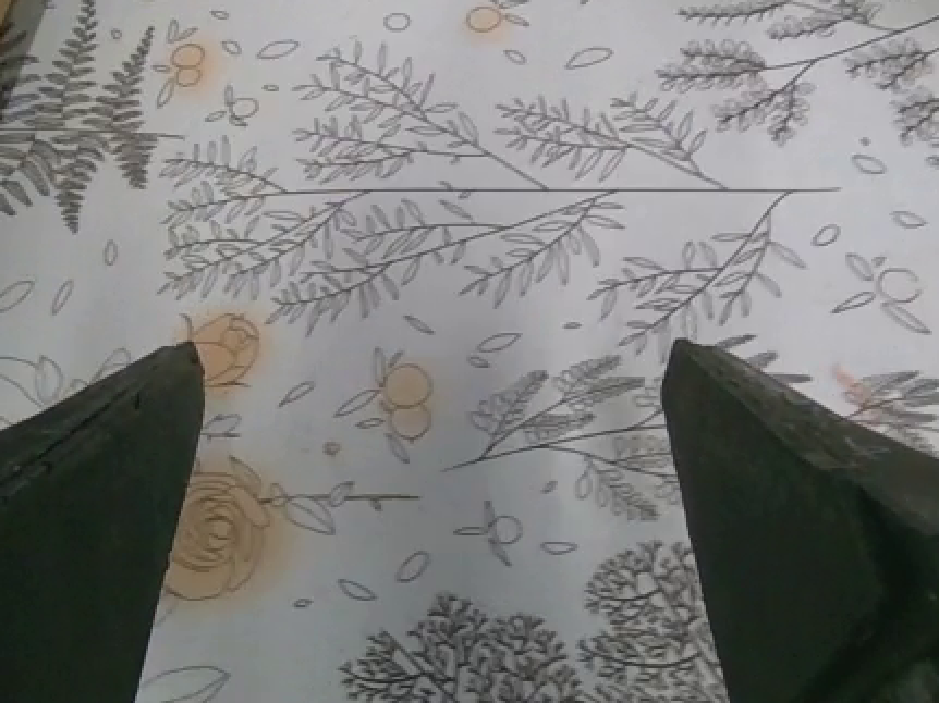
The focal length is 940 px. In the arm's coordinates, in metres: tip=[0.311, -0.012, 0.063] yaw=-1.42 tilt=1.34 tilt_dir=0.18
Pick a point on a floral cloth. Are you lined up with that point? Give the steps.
Floral cloth: at (452, 118)
Going straight down, the gripper lands at: (459, 449)
Error right in the image ≈ -0.001 m
Error up in the image ≈ 0.081 m
Image right, in the arm's axes = (cos(yaw), sin(yaw)) = (cos(-1.42), sin(-1.42)) = (0.150, -0.989)
Image up, in the arm's axes = (-sin(yaw), cos(yaw)) = (0.989, 0.150)
Move = error right * image right + error up * image up = -0.001 * (0.150, -0.989) + 0.081 * (0.989, 0.150) = (0.080, 0.013) m
New position = tip + move = (0.311, -0.012) + (0.080, 0.013) = (0.391, 0.001) m
Length of the move = sqrt(0.080^2 + 0.013^2) = 0.081 m
Lined up (within 0.02 m)? 0.081 >= 0.02, so no
